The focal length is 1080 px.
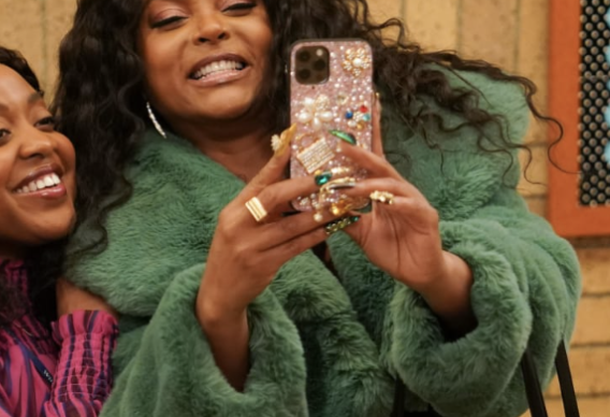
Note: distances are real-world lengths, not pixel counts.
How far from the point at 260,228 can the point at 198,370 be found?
173 millimetres

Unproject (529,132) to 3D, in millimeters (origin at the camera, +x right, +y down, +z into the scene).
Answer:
(492, -165, 2412)

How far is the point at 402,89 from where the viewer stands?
1.39m

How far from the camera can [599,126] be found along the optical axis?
93.0 inches

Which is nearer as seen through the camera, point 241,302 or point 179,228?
point 241,302

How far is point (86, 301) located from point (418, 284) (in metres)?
0.45

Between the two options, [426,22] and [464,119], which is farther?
[426,22]

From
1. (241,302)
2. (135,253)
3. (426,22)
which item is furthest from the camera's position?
(426,22)

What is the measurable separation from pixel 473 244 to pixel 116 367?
0.45 meters

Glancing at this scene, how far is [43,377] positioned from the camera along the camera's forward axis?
132 cm

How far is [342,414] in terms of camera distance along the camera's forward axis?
1.24m

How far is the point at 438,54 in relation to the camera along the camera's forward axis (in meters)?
1.50

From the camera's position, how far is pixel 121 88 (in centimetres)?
143

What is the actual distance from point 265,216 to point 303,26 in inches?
18.7

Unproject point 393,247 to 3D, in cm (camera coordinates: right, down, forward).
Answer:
(9, 4, 111)

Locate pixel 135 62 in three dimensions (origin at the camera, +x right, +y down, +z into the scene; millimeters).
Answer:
(-223, -192, 1424)

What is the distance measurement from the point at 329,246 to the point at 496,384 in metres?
0.28

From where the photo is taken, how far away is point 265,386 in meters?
1.12

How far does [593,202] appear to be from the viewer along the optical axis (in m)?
2.38

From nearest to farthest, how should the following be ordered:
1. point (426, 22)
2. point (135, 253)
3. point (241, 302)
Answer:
1. point (241, 302)
2. point (135, 253)
3. point (426, 22)

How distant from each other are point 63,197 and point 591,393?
155 centimetres

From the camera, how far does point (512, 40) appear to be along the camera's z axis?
2361mm
